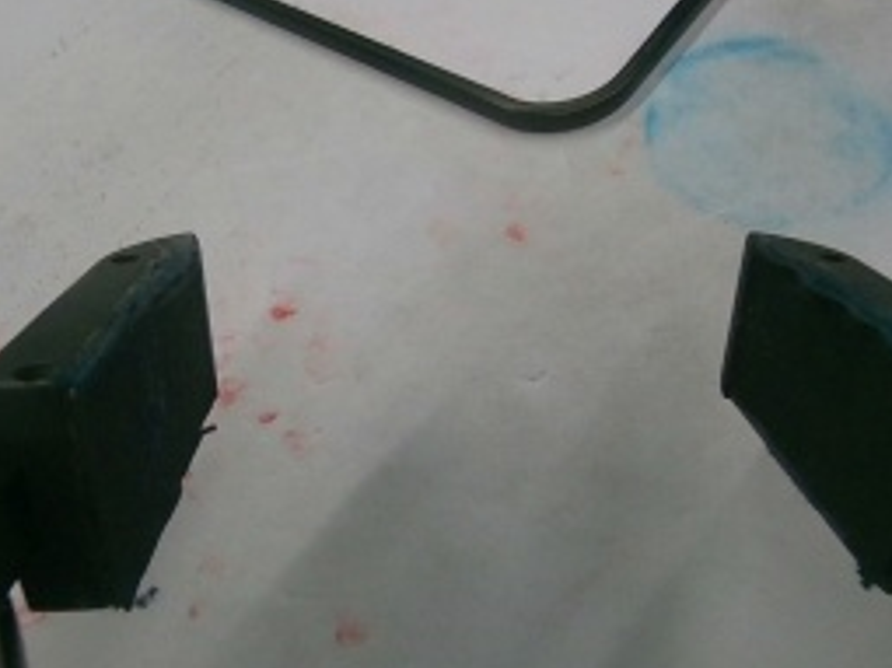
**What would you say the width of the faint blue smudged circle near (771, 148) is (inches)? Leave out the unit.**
1.8

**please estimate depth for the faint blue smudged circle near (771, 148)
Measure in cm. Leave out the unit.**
14.2

